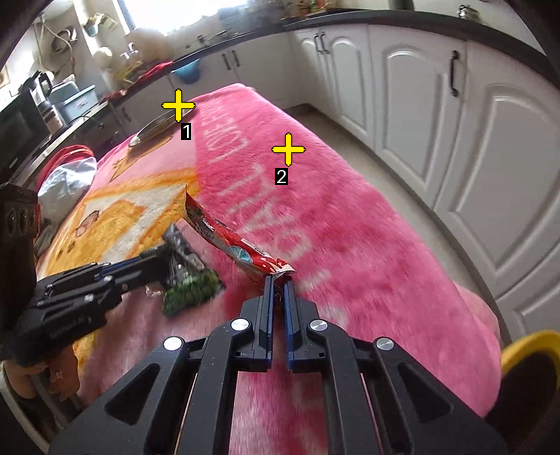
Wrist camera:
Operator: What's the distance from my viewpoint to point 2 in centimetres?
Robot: Point 2 sits about 21.4 centimetres away.
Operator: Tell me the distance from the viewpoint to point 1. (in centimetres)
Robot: It's about 114.2 centimetres away.
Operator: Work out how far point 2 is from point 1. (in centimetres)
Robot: It comes to 136.7 centimetres.
